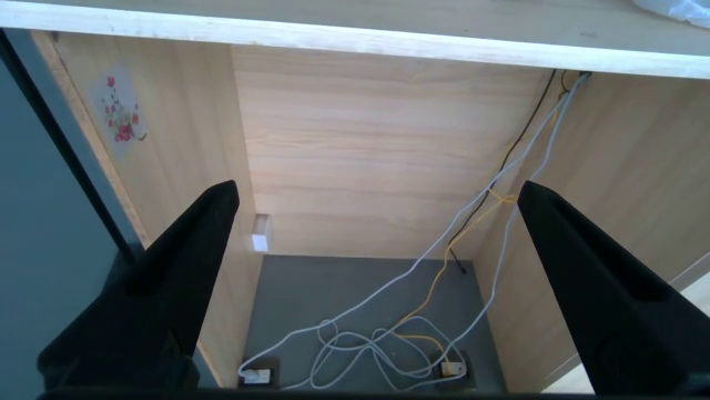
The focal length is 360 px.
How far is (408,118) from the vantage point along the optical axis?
89.1 cm

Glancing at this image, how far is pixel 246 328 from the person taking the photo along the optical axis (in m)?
1.07

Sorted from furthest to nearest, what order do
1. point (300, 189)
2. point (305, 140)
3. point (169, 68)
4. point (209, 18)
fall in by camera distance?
point (300, 189)
point (305, 140)
point (169, 68)
point (209, 18)

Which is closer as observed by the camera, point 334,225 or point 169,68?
point 169,68

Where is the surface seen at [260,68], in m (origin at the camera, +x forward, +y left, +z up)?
(0.784, 0.203, 0.304)

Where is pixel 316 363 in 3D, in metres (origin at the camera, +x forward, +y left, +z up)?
(1.056, 0.110, -0.439)

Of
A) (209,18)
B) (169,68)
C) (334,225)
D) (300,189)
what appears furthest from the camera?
(334,225)

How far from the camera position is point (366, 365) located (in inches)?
41.83

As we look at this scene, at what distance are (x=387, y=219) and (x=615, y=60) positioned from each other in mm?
922

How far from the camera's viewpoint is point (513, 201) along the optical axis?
105.7 cm

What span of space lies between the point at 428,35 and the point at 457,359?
1.06 metres

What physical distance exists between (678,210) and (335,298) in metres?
0.88

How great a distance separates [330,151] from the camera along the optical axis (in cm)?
95.2

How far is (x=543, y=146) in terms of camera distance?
2.952ft

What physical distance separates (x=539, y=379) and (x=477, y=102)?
2.278 ft

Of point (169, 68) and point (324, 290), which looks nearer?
point (169, 68)

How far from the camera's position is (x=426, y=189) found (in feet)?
3.48

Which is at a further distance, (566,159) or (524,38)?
(566,159)

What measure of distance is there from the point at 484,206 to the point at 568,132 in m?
0.33

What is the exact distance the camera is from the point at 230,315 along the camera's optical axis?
2.954 ft

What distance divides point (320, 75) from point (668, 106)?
635 millimetres

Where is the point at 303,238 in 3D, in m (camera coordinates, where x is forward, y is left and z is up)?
(1.199, 0.168, -0.092)

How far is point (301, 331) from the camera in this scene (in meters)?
1.11
